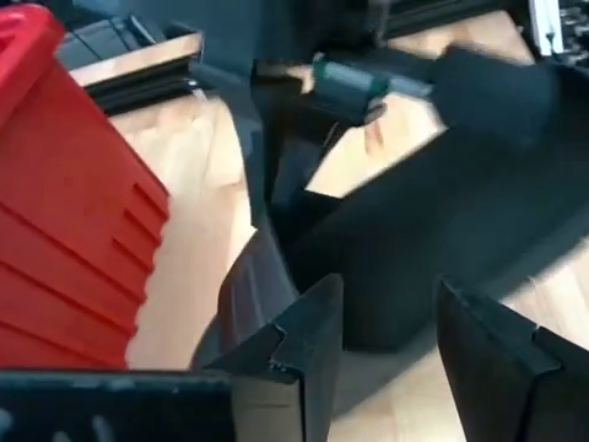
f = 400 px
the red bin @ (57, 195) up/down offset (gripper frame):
2.3 centimeters down.
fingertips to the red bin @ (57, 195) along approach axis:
17.9 centimeters.
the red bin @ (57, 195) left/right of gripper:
Left.
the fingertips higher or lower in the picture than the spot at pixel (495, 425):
Higher.
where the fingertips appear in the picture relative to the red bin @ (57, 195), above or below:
Below.
